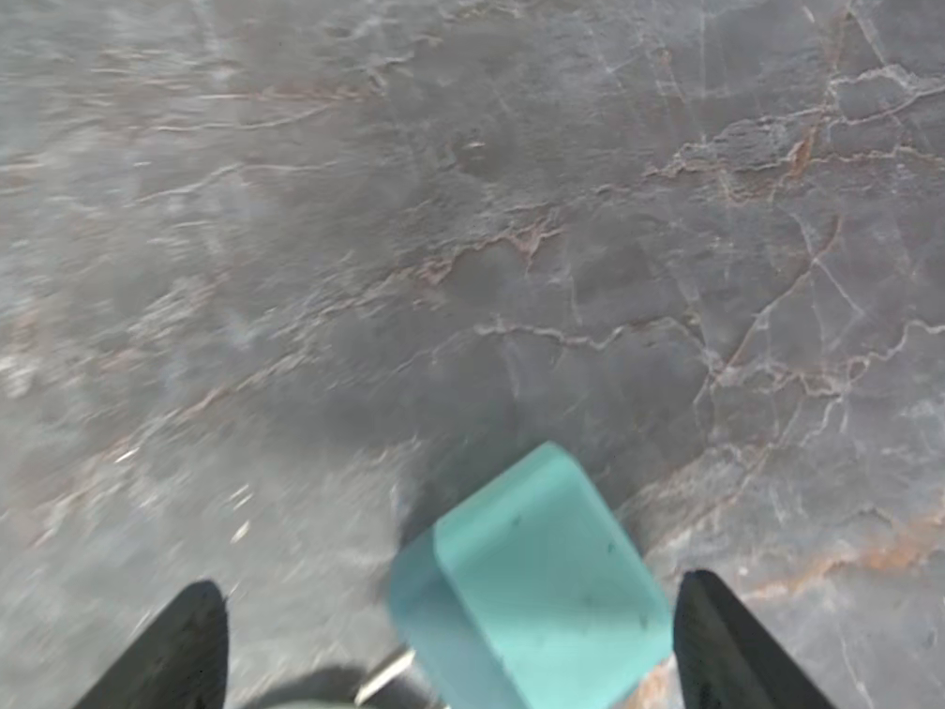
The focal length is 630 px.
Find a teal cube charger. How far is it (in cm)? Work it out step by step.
Pixel: (530, 611)
Edges: (429, 679), (631, 542)
Span in the image = sqrt((631 - 429)^2 + (679 - 542)^2) = 244 px
True span: about 4.6 cm
Depth = focal length * true span / span in the image = 630 * 4.6 / 244 = 11.9 cm
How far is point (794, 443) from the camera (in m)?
0.15
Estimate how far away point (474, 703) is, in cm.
12.0
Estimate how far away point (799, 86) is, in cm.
15.5
